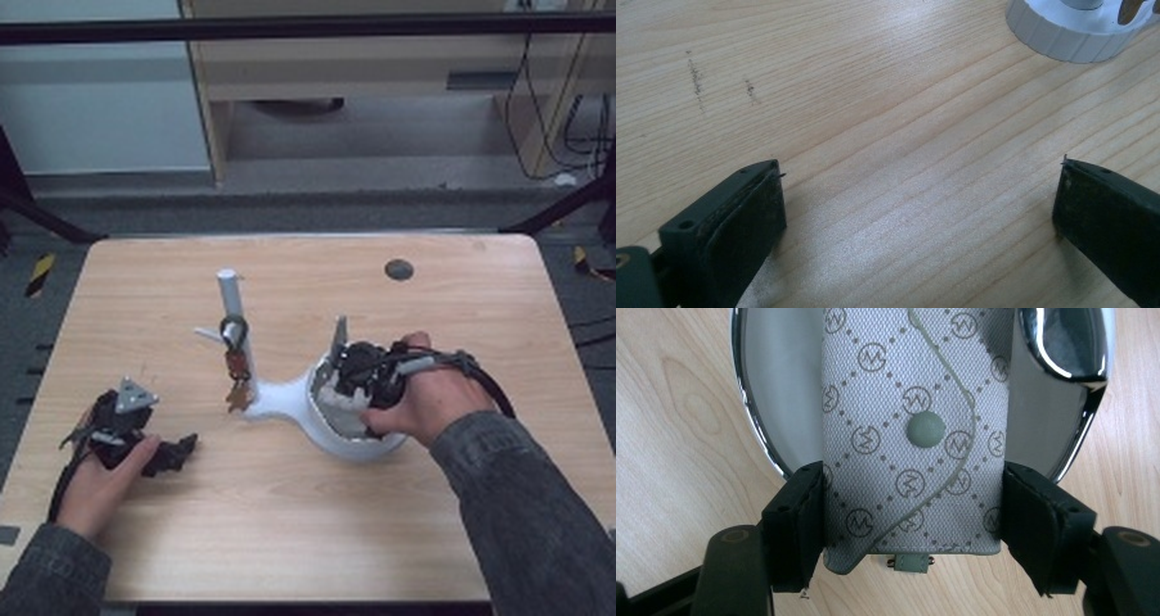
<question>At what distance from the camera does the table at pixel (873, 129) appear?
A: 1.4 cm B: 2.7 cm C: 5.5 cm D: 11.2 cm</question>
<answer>D</answer>
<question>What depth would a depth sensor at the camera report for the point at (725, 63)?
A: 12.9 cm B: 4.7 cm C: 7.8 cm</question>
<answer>A</answer>
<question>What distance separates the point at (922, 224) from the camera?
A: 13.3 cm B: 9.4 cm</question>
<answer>B</answer>
